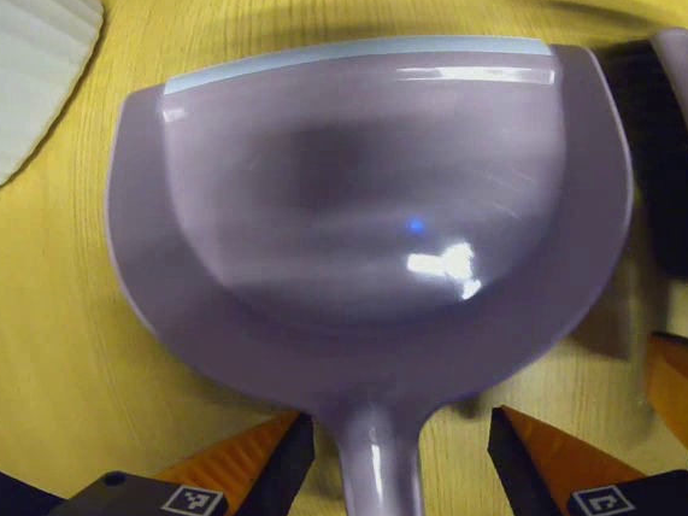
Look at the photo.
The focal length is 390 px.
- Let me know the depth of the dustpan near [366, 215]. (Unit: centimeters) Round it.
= 13
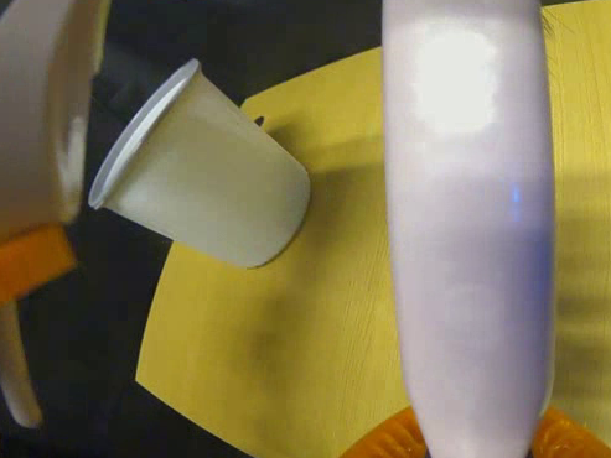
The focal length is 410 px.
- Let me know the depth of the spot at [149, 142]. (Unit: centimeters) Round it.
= 38
